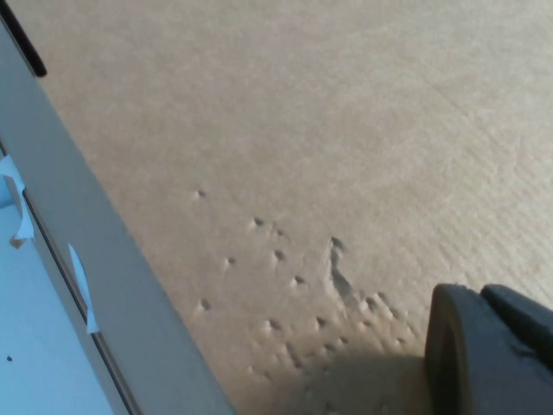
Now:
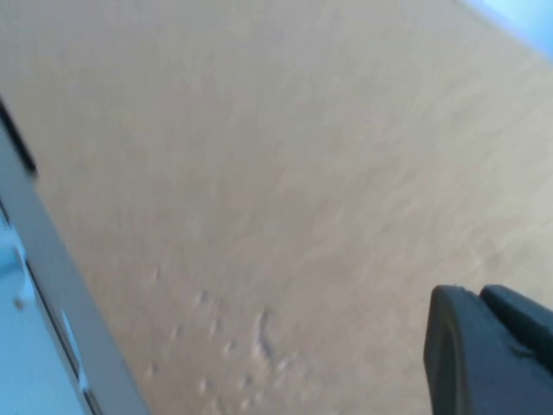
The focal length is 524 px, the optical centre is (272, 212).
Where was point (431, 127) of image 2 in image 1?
[496, 41]
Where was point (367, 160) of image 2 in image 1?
[424, 74]
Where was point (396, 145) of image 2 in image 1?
[456, 59]
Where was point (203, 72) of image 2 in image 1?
out of view
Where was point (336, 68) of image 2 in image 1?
out of view
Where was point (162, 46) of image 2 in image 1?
out of view
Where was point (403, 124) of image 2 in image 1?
[464, 35]
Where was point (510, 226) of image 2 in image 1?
out of view
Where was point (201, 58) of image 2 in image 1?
out of view
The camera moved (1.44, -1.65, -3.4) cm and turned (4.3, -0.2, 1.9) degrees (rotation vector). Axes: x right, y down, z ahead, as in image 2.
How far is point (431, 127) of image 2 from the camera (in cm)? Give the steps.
Match in image 1: (496, 41)
Lens distortion: small
Without the rotation = (496, 41) rotated by (-4.3, 0.2, -1.9) degrees = (488, 76)
Disparity in x = 488 - 431 = 57 px
Pixels from centre = 488 - 272 = 216 px
Depth = (focal length · move right - pixels from centre · move ahead) / disparity = (524 · 1.44 - 216 · (-3.4)) / 57 = (754.56 - (-734.4)) / 57 = 1488.96 / 57 = 26.1 cm
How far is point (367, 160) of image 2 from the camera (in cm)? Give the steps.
Match in image 1: (424, 74)
Lens distortion: small
Without the rotation = (424, 74) rotated by (-4.3, 0.2, -1.9) degrees = (419, 110)
Disparity in x = 419 - 367 = 52 px
Pixels from centre = 419 - 272 = 147 px
Depth = (focal length · move right - pixels from centre · move ahead) / disparity = (524 · 1.44 - 147 · (-3.4)) / 52 = (754.56 - (-499.8)) / 52 = 1254.36 / 52 = 24.1 cm
